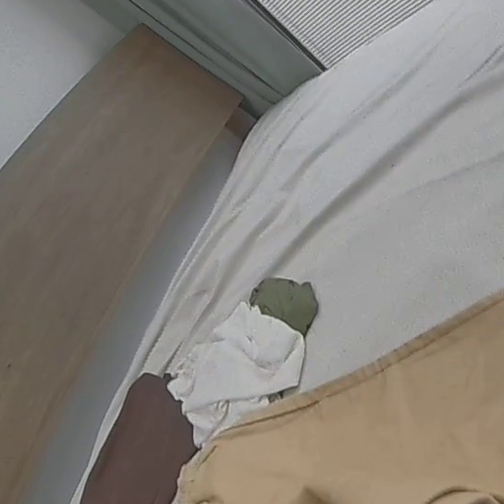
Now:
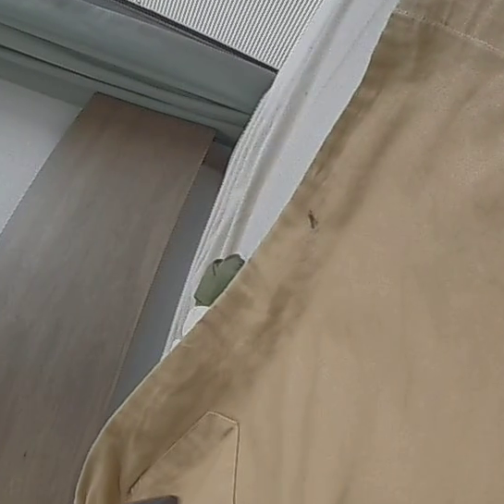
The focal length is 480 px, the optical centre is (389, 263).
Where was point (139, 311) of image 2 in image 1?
[139, 253]
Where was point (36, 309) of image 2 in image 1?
[44, 227]
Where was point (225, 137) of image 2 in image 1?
[250, 106]
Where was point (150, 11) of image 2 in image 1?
out of view
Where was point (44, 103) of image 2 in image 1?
[88, 16]
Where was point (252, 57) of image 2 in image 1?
[301, 44]
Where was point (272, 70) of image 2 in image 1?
[316, 64]
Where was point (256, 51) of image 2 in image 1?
[307, 40]
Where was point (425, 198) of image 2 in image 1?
out of view
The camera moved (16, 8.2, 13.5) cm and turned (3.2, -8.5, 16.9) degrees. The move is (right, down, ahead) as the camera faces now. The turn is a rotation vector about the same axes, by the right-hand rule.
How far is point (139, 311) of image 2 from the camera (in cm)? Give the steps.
In image 1: (139, 253)
Lens distortion: too large to triangulate
Depth ≈ 101.8 cm
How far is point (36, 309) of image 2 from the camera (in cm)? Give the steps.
In image 1: (44, 227)
Lens distortion: too large to triangulate
Depth ≈ 90.2 cm
